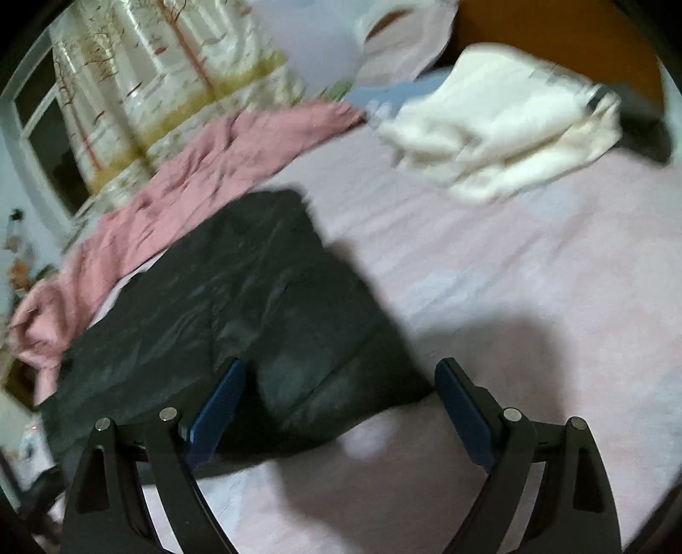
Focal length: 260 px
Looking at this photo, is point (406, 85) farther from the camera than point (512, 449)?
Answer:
yes
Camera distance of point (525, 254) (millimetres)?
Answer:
around 142 mm
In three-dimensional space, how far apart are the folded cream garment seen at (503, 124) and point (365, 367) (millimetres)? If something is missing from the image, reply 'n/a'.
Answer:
around 218 mm
